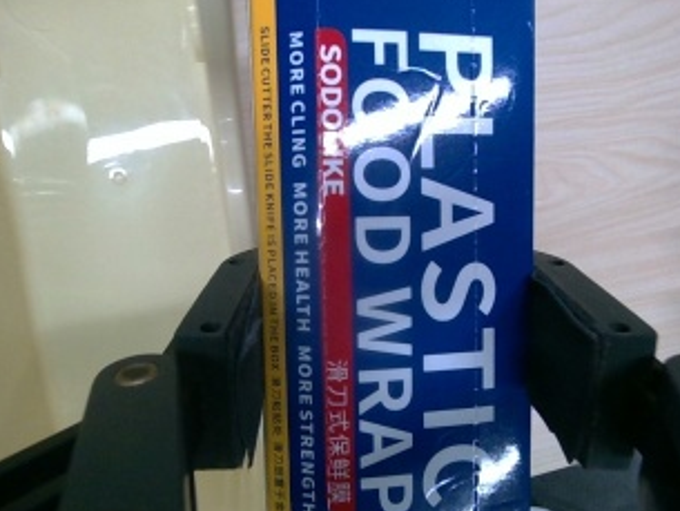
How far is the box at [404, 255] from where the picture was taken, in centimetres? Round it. The depth is 9cm.
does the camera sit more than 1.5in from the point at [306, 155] yep
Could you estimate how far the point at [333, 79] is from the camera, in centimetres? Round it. 8cm, roughly.
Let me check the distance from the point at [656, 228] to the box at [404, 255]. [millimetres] It's about 406mm.
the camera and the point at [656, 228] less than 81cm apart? yep
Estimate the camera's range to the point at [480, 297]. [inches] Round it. The camera is 3in from the point at [480, 297].
